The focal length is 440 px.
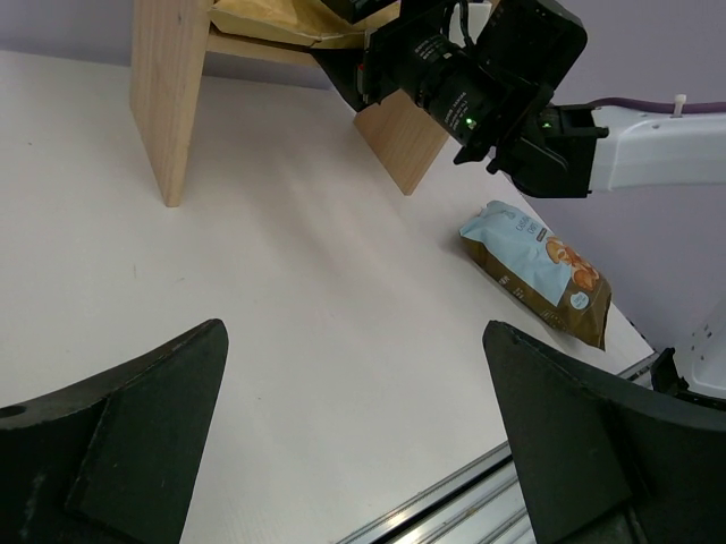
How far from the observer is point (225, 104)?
698 mm

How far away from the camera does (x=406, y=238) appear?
67.8cm

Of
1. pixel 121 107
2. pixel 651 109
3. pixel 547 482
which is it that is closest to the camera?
pixel 547 482

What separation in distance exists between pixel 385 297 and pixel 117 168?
0.365 meters

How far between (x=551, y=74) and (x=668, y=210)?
620mm

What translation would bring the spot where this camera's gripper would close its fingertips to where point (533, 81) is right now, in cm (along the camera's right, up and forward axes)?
(12.9, 16.6, 18.1)

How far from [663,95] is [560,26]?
0.626 metres

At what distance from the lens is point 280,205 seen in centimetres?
60.7

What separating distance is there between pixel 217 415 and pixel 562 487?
0.361 metres

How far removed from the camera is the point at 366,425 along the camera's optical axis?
1.498 ft

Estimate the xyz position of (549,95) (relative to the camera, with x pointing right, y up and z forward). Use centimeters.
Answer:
(14.0, 13.7, 33.2)

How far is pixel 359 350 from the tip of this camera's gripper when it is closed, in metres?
0.368

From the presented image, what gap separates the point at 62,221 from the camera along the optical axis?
1.494 ft

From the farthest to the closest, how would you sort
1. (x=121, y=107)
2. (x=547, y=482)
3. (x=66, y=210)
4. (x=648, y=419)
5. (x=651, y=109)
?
(x=121, y=107) → (x=66, y=210) → (x=651, y=109) → (x=547, y=482) → (x=648, y=419)

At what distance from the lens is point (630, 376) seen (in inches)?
27.57

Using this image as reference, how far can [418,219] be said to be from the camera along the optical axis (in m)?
0.723

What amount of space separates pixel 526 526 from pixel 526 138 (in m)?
0.391

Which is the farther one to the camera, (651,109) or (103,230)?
(103,230)

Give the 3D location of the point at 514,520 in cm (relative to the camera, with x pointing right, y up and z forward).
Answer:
(15.7, -25.6, 45.8)

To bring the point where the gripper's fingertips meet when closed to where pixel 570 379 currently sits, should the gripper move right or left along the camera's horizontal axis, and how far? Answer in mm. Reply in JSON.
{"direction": "right", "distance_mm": 46}

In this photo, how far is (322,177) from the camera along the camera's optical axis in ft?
2.253

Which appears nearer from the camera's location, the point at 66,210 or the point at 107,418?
the point at 107,418

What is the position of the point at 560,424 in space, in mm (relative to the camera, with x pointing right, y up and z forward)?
(43, -32, 96)

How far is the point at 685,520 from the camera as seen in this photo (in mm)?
63

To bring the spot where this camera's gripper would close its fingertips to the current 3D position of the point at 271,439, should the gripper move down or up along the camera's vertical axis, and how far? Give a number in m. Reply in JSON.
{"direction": "down", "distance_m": 0.132}

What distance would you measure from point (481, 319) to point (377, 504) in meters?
0.313
